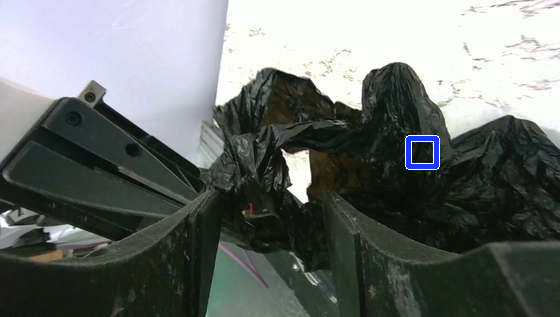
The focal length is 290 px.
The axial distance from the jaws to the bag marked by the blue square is 3 cm.
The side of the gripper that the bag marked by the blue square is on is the right.
